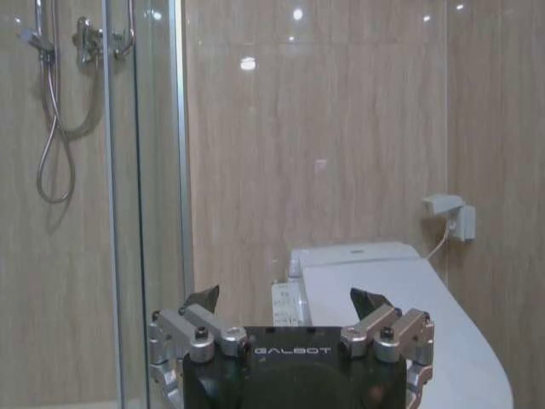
Q: Range to pixel column 198, row 144?
A: 1090 mm
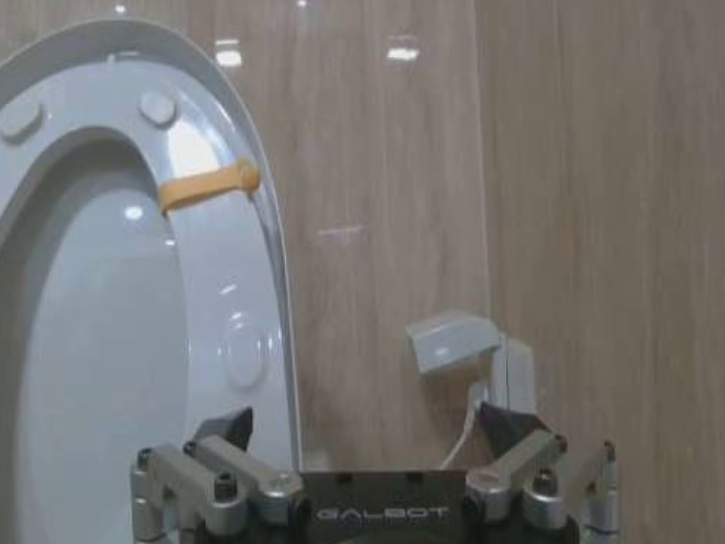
Q: Range to pixel column 0, row 472?
A: 411 mm
